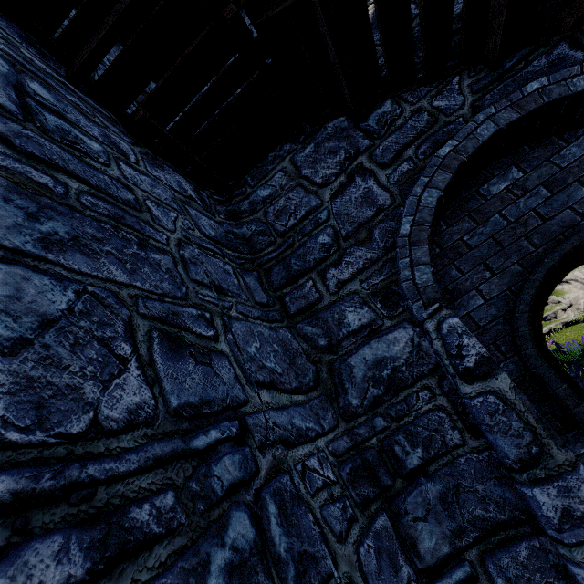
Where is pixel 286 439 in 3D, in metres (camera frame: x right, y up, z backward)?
(-0.04, -1.09, -2.16)

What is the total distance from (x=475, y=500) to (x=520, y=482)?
43 cm

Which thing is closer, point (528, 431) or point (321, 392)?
point (528, 431)

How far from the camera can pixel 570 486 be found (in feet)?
6.80

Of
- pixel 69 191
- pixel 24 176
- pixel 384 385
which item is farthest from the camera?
pixel 384 385

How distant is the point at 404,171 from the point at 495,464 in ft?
9.96

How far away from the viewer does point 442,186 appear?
121 inches

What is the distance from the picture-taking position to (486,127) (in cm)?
301

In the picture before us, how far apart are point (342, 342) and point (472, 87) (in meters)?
3.19

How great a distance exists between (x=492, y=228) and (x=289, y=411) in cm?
298

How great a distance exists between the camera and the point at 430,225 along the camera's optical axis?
3049 millimetres

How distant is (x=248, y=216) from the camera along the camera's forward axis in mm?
4227

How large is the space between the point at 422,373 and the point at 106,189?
3.18 metres

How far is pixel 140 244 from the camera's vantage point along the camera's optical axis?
2158mm

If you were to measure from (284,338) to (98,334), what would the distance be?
2.04 meters

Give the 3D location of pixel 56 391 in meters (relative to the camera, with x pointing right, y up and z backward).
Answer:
(-0.90, -0.38, -1.11)

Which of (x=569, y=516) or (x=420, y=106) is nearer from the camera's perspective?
(x=569, y=516)

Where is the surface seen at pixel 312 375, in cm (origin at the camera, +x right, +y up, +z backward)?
(22, -89, -312)

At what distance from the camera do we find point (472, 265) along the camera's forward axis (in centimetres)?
331

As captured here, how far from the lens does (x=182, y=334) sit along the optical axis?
1.92 m

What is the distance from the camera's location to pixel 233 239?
12.8 feet

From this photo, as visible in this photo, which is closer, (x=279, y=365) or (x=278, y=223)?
(x=279, y=365)

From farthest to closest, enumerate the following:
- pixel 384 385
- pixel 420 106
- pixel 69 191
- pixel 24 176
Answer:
1. pixel 420 106
2. pixel 384 385
3. pixel 69 191
4. pixel 24 176
